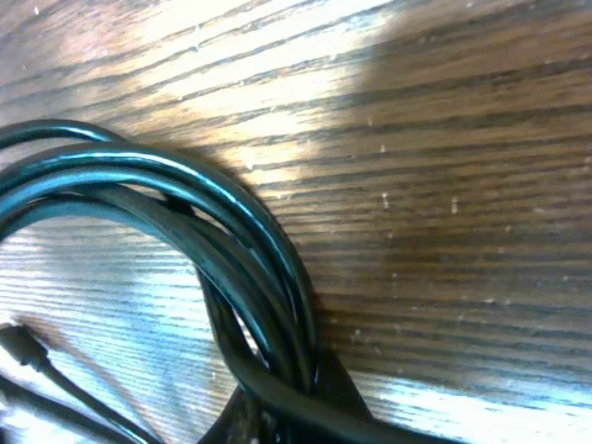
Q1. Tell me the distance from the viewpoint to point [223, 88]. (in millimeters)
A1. 87 mm

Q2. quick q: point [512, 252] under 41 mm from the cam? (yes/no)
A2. No

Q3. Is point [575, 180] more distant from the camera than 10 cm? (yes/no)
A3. No

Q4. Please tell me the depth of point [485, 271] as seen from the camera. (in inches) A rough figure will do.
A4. 3 in

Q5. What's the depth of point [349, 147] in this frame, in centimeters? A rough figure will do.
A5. 8 cm

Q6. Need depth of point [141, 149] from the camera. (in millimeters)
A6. 91 mm

